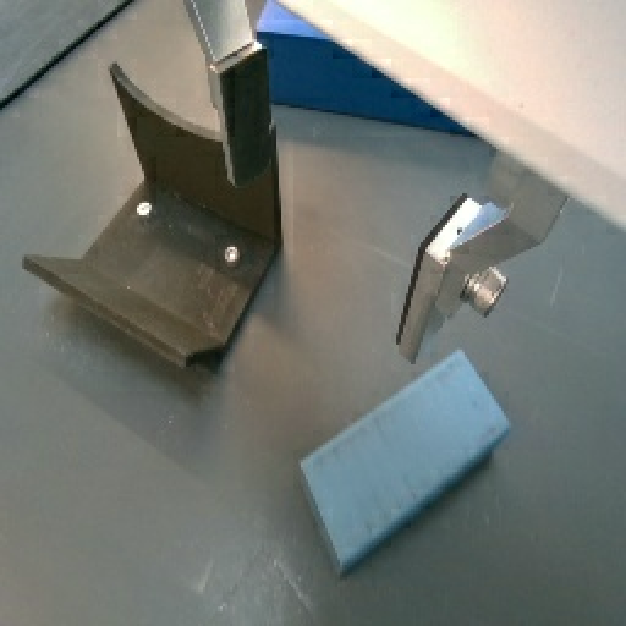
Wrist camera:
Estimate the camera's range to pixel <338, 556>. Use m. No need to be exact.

I'd say 0.16 m.

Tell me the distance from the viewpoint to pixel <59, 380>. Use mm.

About 231 mm.

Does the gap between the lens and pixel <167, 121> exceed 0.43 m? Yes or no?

No.

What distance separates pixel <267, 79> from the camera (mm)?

About 152 mm.

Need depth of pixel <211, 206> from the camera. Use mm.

279 mm.

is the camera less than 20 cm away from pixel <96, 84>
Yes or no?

No.

